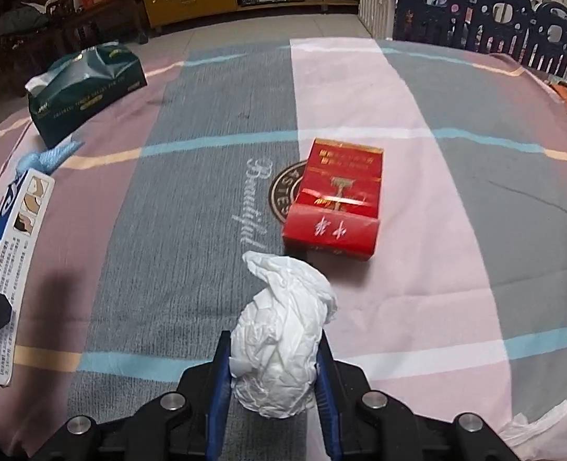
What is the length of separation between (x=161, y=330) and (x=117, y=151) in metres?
0.213

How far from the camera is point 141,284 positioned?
21.0cm

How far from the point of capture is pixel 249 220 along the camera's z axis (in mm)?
235

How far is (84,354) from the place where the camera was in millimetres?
178

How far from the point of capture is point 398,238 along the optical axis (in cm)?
21.8

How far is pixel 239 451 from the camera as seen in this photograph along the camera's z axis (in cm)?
14.2

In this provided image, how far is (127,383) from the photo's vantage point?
0.166 m

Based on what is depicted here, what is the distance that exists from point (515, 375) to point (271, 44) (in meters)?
0.492

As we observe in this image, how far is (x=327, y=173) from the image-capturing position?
0.229 meters

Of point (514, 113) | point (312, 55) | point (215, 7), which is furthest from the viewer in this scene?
point (215, 7)

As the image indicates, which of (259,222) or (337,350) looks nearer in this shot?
(337,350)

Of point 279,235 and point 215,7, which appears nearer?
point 279,235

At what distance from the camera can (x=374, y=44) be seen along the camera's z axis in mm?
423

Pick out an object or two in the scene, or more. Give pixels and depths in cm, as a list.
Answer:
- red cigarette pack (338,202): 21.2 cm
- crumpled white tissue wad (280,338): 10.1 cm
- dark green tissue pack (87,90): 31.9 cm
- knotted blue cloth (50,158): 29.3 cm

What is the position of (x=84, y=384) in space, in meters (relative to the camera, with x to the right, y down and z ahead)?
(-0.132, 0.099, 0.164)

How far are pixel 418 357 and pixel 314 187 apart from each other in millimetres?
131

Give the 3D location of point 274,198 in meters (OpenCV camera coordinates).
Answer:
(-0.007, -0.024, 0.247)

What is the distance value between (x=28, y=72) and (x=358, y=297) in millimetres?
3213
